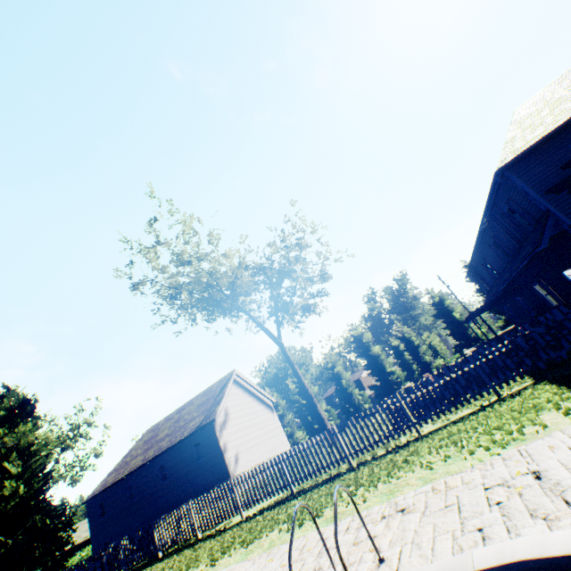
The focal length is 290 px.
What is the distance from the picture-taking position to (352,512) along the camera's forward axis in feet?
19.3

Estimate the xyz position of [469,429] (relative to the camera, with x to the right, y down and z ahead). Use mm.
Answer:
(4399, 3440, 6816)

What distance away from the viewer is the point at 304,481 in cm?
1073

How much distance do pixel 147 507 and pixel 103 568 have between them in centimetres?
1462

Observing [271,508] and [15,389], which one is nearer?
[271,508]

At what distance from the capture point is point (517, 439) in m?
5.04

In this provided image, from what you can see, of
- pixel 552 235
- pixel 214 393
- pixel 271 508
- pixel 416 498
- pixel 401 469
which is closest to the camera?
pixel 416 498

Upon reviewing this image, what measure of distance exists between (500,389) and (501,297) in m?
16.9

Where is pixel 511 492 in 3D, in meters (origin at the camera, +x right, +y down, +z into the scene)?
(2.79, 2.56, 3.53)

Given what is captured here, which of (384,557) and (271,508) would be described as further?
(271,508)

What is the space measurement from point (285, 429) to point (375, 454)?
116 ft

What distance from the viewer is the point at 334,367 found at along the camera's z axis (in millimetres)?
40656

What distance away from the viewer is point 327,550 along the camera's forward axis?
12.8ft

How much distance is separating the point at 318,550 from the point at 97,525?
125ft

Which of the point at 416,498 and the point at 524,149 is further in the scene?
the point at 524,149

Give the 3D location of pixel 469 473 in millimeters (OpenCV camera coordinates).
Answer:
(2990, 3048, 4633)

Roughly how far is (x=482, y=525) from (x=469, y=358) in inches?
272

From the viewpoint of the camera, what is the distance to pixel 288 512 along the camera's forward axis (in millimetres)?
8375

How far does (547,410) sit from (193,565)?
10104 millimetres

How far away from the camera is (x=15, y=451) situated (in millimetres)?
16531

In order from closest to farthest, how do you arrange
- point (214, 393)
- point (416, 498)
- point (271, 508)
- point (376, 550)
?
point (376, 550), point (416, 498), point (271, 508), point (214, 393)

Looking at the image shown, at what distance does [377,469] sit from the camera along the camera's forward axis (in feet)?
25.4

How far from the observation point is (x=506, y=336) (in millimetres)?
8750
